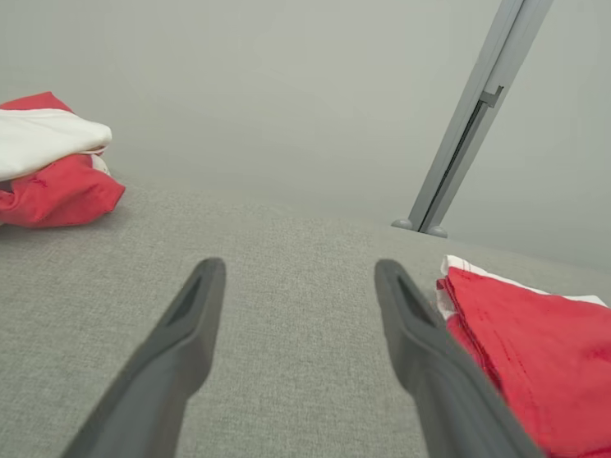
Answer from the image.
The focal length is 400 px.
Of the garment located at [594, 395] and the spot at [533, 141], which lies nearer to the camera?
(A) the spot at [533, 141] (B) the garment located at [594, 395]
B

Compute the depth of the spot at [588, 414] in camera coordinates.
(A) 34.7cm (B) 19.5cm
B

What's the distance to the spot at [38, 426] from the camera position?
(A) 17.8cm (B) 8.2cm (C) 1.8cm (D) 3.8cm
A

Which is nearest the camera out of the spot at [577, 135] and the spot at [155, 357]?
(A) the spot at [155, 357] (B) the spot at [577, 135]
A

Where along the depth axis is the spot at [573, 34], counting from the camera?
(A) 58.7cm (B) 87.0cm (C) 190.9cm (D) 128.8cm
A

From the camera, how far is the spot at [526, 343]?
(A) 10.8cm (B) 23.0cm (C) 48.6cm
B

